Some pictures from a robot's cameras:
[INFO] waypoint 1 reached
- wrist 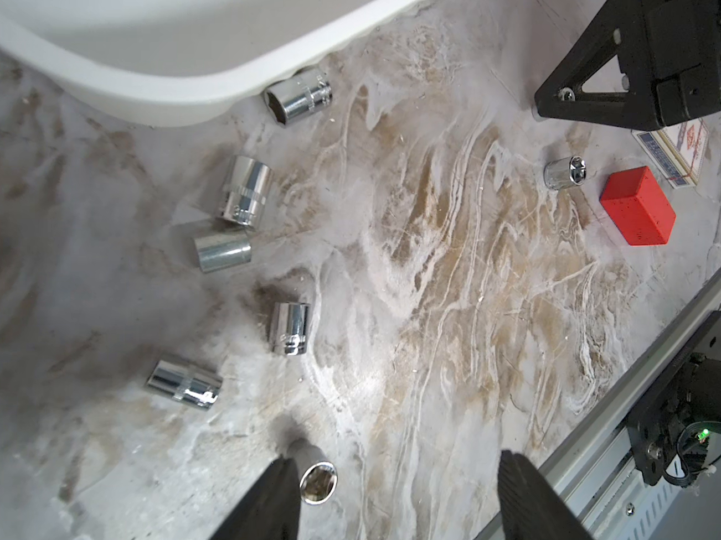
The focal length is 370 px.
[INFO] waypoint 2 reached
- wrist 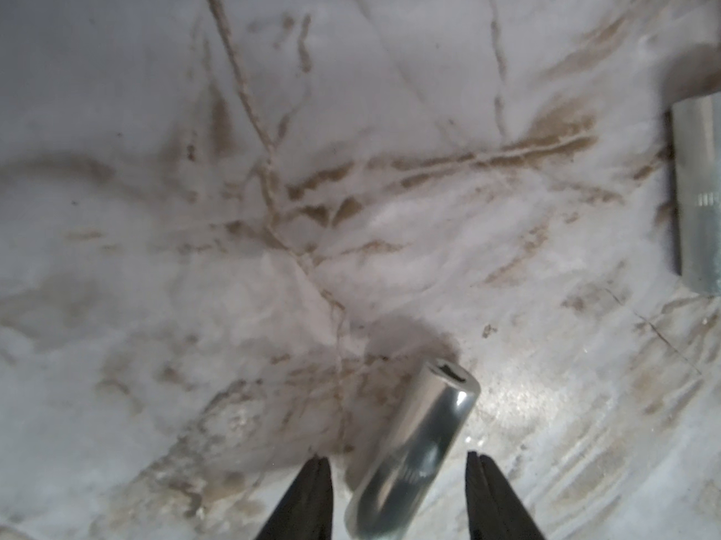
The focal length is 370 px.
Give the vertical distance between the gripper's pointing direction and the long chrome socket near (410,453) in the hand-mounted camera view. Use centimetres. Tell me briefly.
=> It's 0.6 cm up.
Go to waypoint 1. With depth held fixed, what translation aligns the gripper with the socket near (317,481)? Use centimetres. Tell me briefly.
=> Slide 3.4 cm left and 5.6 cm down.
